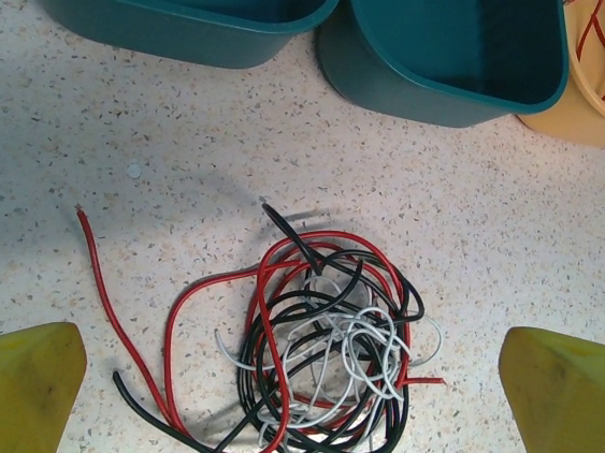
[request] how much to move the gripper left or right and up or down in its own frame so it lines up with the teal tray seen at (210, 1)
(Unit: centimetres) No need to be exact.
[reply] left: 5 cm and up: 6 cm
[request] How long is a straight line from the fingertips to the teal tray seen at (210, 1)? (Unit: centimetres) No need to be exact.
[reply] 23 cm
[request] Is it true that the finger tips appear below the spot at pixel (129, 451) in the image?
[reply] no
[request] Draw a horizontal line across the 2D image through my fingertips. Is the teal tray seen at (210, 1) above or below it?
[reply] above
